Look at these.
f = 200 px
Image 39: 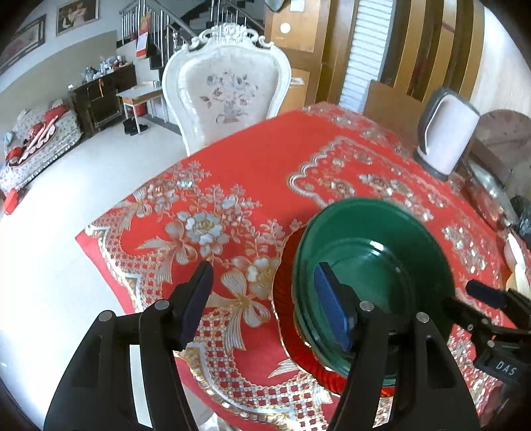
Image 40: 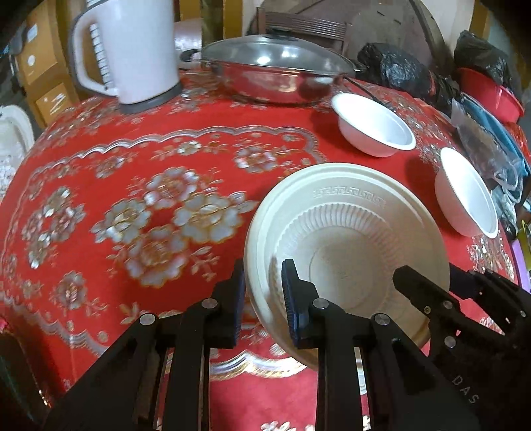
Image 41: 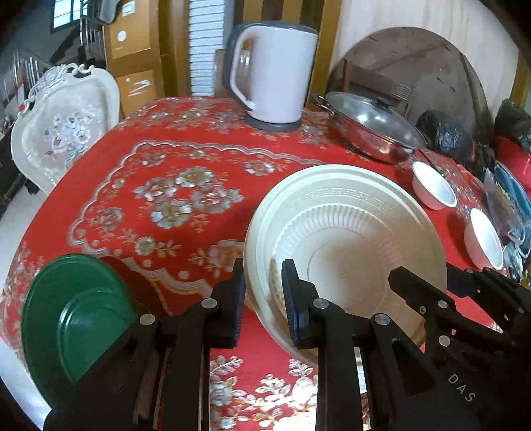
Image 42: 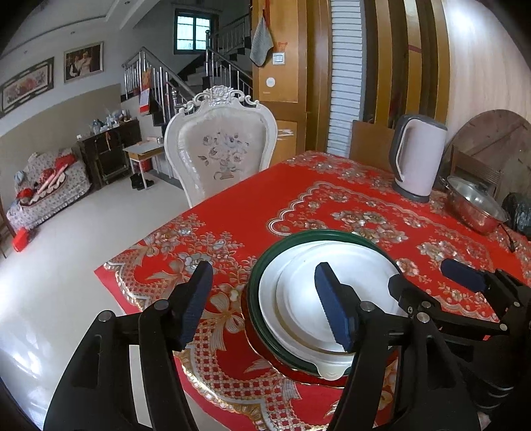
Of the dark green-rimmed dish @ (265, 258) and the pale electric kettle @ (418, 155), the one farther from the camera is the pale electric kettle.
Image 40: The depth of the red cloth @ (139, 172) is 21 centimetres.
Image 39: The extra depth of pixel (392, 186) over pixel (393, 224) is 15 centimetres.
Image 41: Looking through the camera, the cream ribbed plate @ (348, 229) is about 17 centimetres away.
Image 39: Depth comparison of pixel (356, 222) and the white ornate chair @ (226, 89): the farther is the white ornate chair @ (226, 89).
